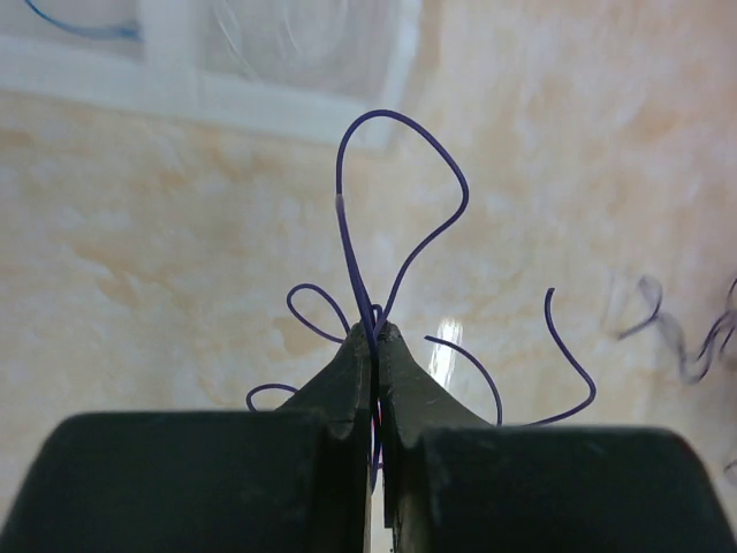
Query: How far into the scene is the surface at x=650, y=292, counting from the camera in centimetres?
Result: 34.9 cm
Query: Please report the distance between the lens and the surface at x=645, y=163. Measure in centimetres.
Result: 34.9 cm
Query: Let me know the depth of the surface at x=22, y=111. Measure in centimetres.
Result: 25.7 cm
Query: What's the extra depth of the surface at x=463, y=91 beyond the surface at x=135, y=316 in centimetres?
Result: 4.6 cm
